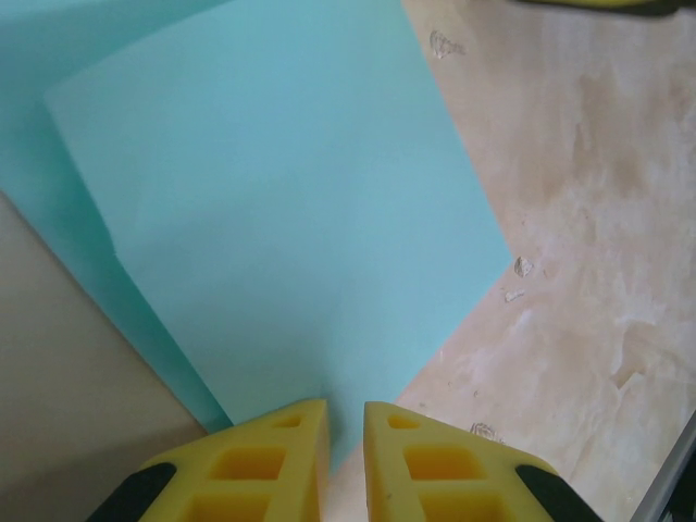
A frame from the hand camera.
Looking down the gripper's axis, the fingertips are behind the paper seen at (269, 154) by 0.7 in.
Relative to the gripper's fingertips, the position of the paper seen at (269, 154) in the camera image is higher.
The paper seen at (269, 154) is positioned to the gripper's left.
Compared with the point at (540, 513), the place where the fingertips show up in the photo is higher.
